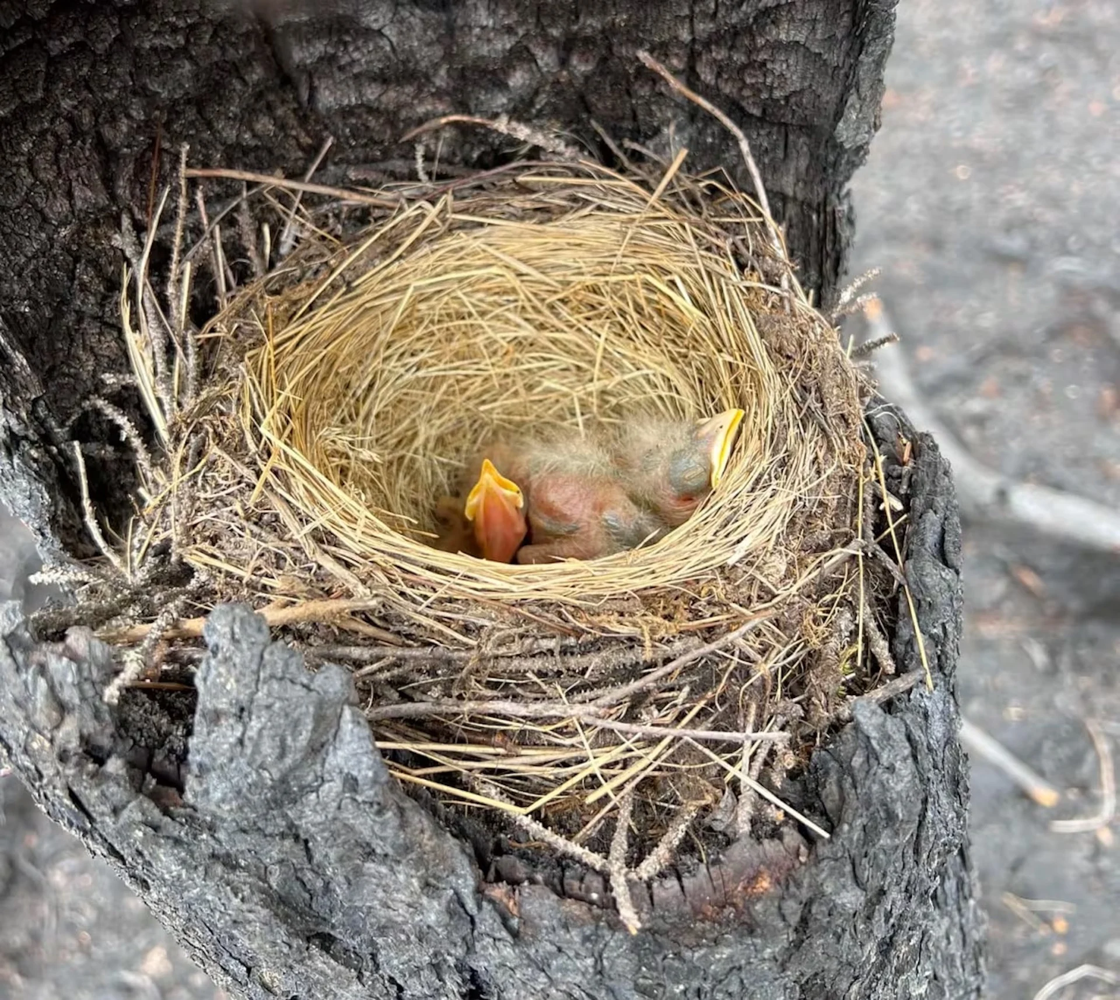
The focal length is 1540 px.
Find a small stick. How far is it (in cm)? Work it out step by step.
Location: (563, 712)
Opposite edges: (368, 709), (788, 736)
Apparent size = sqrt((788 - 368)^2 + (736 - 709)^2) = 421 px
Real size ≈ 7.4 cm
Distance = focal length * real size / apparent size = 1540 * 7.4 / 421 = 27.1 cm
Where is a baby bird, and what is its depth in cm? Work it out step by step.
Location: (573, 500)
Opposite edges: (503, 441), (635, 547)
Apparent size = sqrt((635 - 503)^2 + (547 - 441)^2) = 169 px
Real size ≈ 3.9 cm
Distance = focal length * real size / apparent size = 1540 * 3.9 / 169 = 35.5 cm
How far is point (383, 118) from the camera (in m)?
0.32
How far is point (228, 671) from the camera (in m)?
0.24
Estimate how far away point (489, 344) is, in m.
0.36
